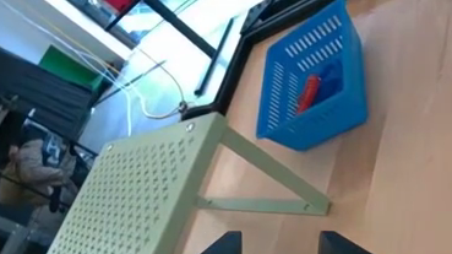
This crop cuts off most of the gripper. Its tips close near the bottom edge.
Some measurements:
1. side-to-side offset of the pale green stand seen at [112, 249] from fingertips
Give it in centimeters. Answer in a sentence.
Laterally, the pale green stand seen at [112, 249] lies away from the gripper tips by 11.5 centimeters left.
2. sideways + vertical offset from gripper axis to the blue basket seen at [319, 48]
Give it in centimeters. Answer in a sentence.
The in-plane displacement from the gripper axis to the blue basket seen at [319, 48] amounts to 8.3 centimeters right and 4.1 centimeters up.
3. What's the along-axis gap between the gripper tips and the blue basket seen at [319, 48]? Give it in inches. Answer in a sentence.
Along the tool axis, the blue basket seen at [319, 48] sits beyond the tool tip by 16.6 inches.
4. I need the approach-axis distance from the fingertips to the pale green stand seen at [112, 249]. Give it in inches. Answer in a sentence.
The fingertips would come level with the pale green stand seen at [112, 249] after a forward move of 7.1 inches.
